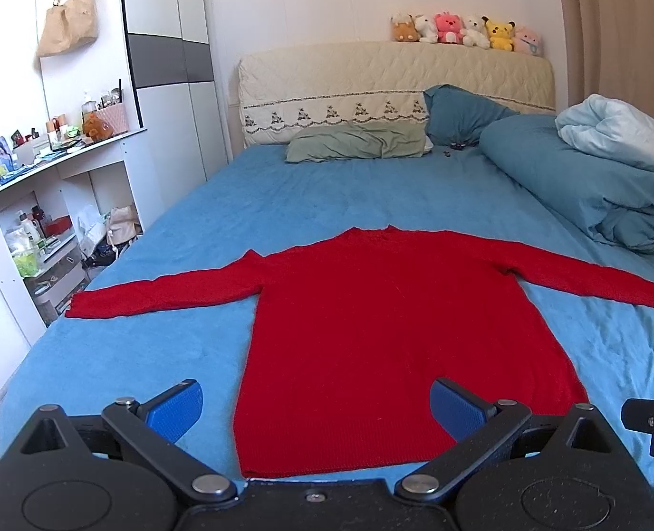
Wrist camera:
is the wide bed @ (x=320, y=200) further away than 17 inches from cam
yes
Tell me how far into the scene the bundled duvet @ (x=605, y=181) sits, measured from the camera.
25.0 inches
How far off is the surface at (x=313, y=152) from whoever took this picture?
59.6 inches
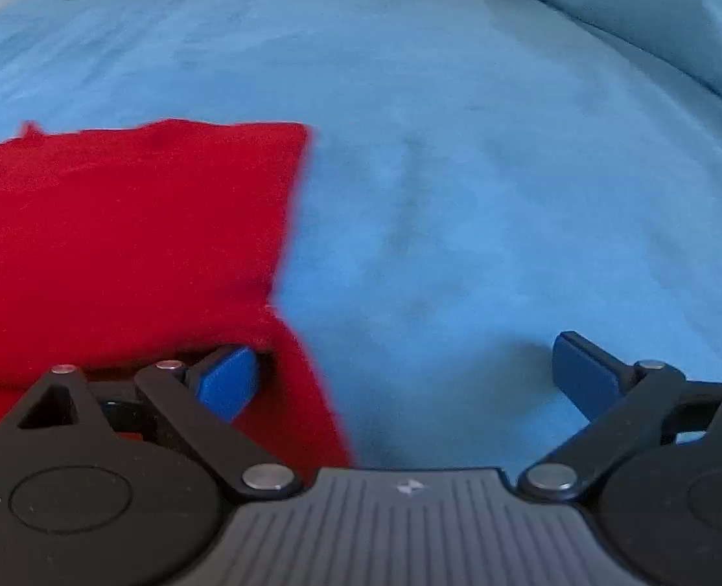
is the garment @ (x=76, y=226) further away than 10 inches from cam
no
Tell me how far into the scene the surface at (x=159, y=206) sits, measured from the camera.
5.9 inches
How far off is the surface at (x=247, y=248) from whoever took this picture?
5.5 inches
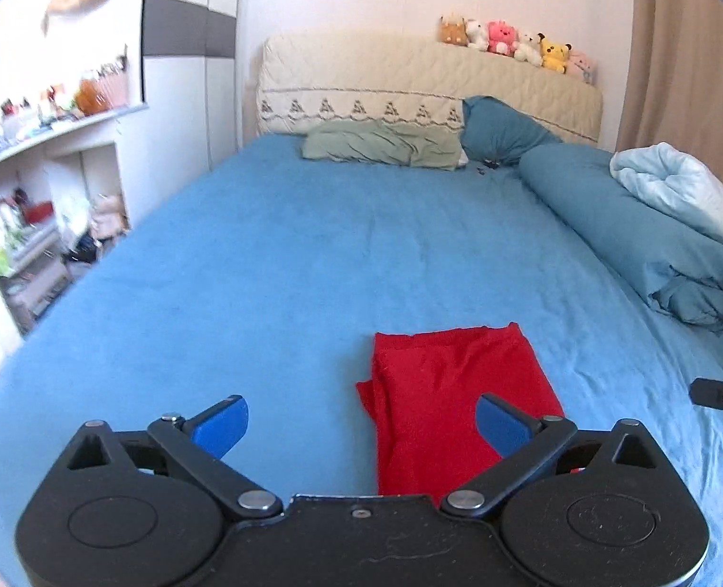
is the green pillow @ (x=385, y=145) further away than 30 inches from cam
yes
Tell me how far into the scene the rolled teal duvet @ (x=627, y=226) sits, measured from the camera.
25.0 inches
How far off is the blue bed sheet @ (x=280, y=273) from whoever took this picture?
23.3 inches
